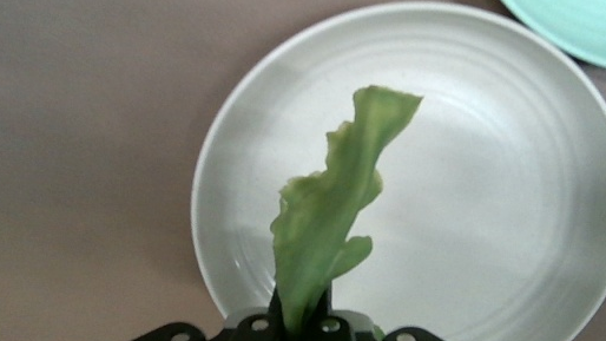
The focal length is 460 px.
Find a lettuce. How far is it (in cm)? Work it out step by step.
Pixel: (333, 198)
Edge pixels: (288, 332), (371, 86)
Size in pixels = sqrt((371 - 288)**2 + (332 - 86)**2) = 260 px
True size ~ 7.5 cm
Depth = focal length * true size / size in pixels = 460 * 7.5 / 260 = 13.3 cm
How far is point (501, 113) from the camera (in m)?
0.21
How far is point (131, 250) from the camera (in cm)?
24.0
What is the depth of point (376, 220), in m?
0.22
